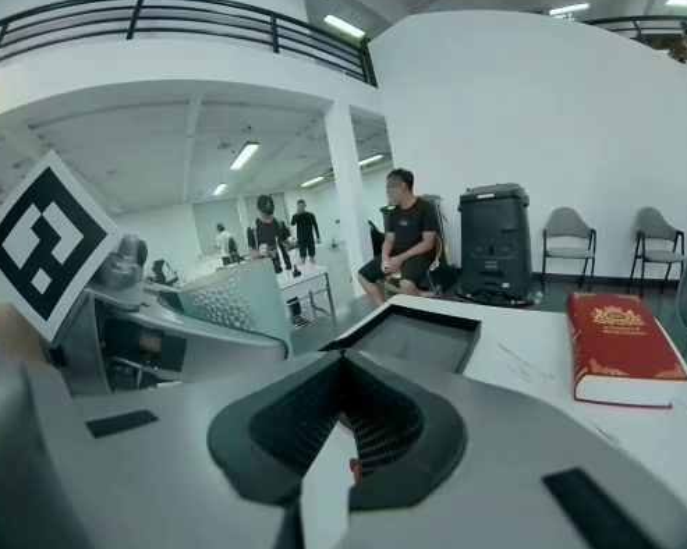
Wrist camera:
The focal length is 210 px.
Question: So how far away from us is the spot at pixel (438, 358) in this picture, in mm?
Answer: about 358mm

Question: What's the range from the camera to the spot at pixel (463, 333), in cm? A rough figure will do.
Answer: about 40cm

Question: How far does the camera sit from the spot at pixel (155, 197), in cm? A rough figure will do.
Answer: about 383cm

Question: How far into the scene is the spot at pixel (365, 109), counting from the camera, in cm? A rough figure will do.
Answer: about 225cm

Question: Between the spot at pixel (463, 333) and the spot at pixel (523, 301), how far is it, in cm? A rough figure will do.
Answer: about 169cm

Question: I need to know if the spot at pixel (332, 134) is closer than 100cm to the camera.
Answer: no

